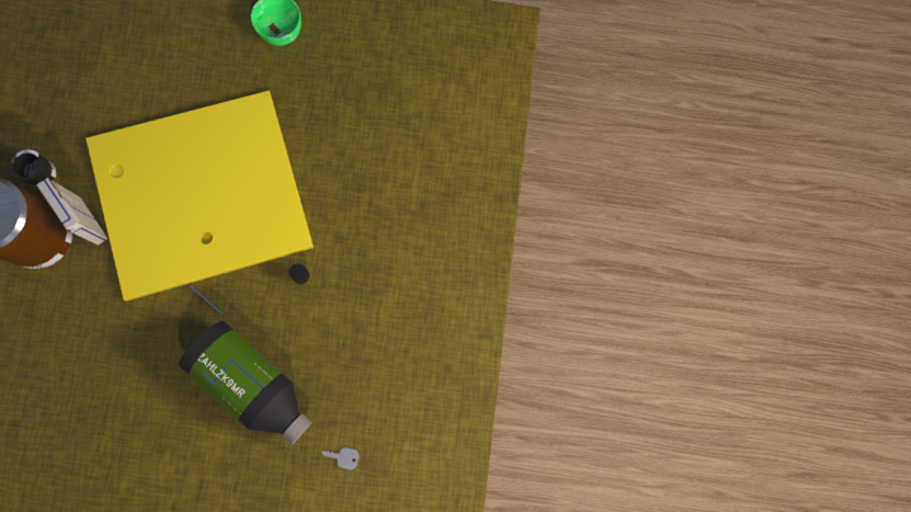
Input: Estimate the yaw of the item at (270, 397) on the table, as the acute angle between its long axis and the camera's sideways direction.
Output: 41 deg
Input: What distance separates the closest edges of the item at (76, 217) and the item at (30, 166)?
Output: 0.032 m
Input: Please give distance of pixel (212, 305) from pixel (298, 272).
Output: 0.104 m
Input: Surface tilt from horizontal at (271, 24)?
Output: 0 deg
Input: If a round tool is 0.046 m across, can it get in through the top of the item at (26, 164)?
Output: no
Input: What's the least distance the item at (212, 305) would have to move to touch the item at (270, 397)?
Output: 0.016 m
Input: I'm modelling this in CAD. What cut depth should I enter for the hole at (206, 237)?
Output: 0.008 m
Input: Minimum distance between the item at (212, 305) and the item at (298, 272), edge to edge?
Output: 0.082 m
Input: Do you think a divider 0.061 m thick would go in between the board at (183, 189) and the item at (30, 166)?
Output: no
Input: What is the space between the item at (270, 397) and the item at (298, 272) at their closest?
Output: 0.080 m
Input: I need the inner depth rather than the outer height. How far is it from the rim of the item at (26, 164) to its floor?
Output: 0.026 m
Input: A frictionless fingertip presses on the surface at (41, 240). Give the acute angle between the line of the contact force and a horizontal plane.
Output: 0 deg
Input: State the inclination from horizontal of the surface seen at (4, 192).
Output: 1 deg
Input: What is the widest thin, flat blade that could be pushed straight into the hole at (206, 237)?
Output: 0.014 m
